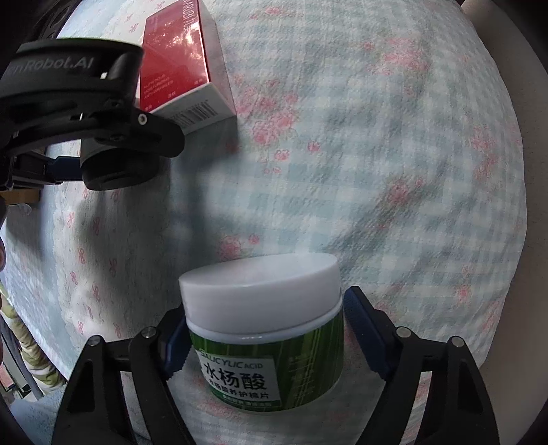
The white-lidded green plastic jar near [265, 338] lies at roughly 5.5 cm from the camera.
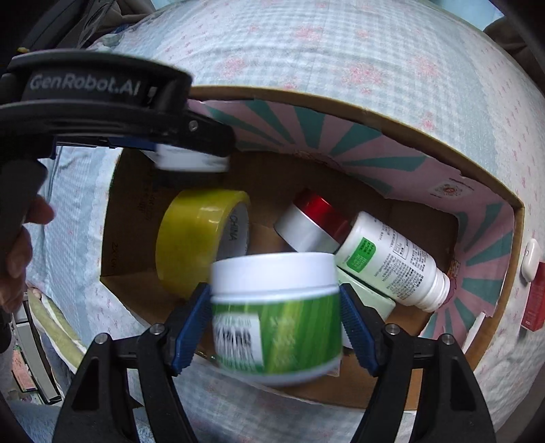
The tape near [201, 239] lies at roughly 12.4 cm from the camera.
